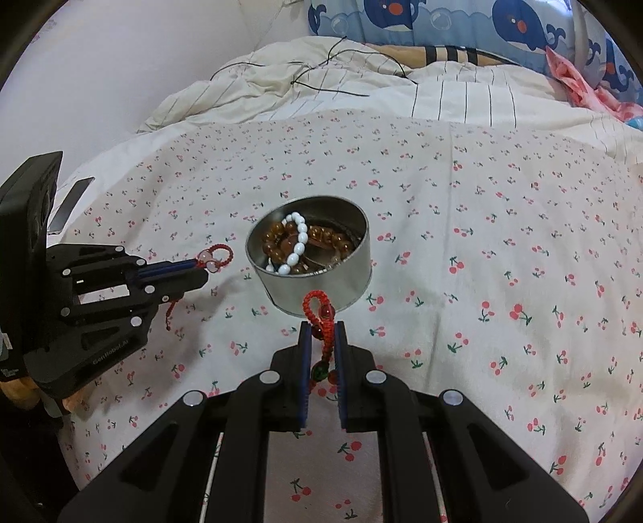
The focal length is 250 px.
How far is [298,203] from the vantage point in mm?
223

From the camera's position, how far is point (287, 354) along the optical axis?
0.092 meters

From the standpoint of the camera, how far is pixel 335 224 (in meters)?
0.213

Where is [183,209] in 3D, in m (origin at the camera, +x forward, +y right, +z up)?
(0.327, -0.214, 0.093)

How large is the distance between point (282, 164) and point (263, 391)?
1.108 feet

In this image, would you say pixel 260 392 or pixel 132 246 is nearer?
pixel 260 392

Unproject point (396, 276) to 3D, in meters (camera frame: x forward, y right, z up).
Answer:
(0.186, 0.056, -0.005)

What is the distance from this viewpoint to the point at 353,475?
0.107m

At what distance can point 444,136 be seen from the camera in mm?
288

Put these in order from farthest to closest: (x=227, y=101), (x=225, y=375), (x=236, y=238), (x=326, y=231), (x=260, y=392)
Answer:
1. (x=227, y=101)
2. (x=236, y=238)
3. (x=326, y=231)
4. (x=225, y=375)
5. (x=260, y=392)

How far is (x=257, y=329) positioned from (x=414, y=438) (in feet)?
0.516

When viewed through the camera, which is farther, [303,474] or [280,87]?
[280,87]

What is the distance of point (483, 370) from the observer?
11.5 cm

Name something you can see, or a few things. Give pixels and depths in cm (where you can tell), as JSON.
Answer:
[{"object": "white bead bracelet", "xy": [297, 245]}, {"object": "round metal tin", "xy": [354, 277], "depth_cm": 17.7}, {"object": "whale-print pillow", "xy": [482, 24]}, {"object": "phone", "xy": [70, 203]}]

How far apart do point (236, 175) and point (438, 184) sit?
29.2 cm

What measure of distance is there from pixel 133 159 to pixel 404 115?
0.568m

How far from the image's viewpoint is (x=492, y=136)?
27.1 cm

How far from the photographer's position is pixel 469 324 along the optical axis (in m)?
0.137
